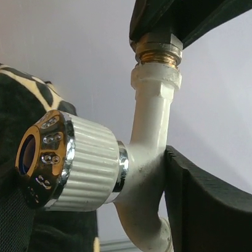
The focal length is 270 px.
Along the camera's viewing axis, the point at 93,31 is 626 millimetres out.
Ranking the point at 123,95 and the ribbed knob near 72,161 by depth, the farther comes out as the point at 123,95.
distance from the point at 208,106 to the ribbed knob near 72,161 is roughly 716 millimetres
By my estimate, the point at 86,40 is 632 millimetres from the camera.
Between the point at 57,171 and the point at 208,106, the one that comes first in depth is the point at 57,171.
